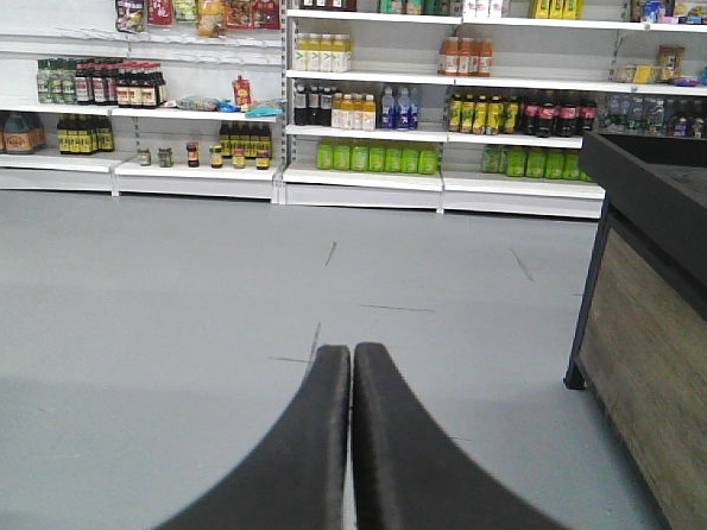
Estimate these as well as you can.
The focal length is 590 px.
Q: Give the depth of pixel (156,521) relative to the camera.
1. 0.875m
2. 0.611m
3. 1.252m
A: 3.
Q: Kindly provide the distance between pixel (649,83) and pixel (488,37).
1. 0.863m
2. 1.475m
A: 1.
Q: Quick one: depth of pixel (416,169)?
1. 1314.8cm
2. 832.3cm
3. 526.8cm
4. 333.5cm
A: 4.
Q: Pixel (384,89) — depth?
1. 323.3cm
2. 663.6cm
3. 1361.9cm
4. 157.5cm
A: 1.
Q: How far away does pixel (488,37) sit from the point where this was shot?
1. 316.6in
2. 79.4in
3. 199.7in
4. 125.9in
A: 4.
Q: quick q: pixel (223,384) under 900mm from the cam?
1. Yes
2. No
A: 2.
